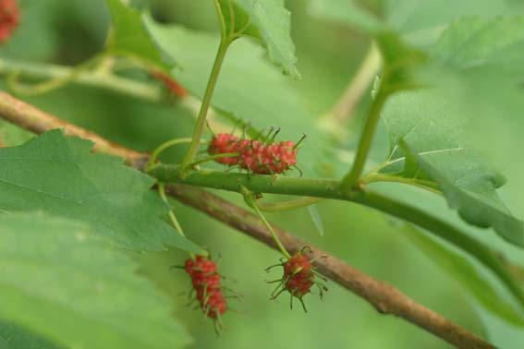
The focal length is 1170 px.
distance the small spiky fruit at (207, 285) to the green stem at (206, 102) = 0.033 metres
the green leaf at (244, 88) distance from viewpoint = 0.284 metres
estimated depth of the green stem at (206, 102) = 0.202 metres
the small spiky fruit at (207, 285) distance to camera = 0.210 metres
closest between point (40, 25) and the unripe mulberry at (255, 154) = the unripe mulberry at (255, 154)
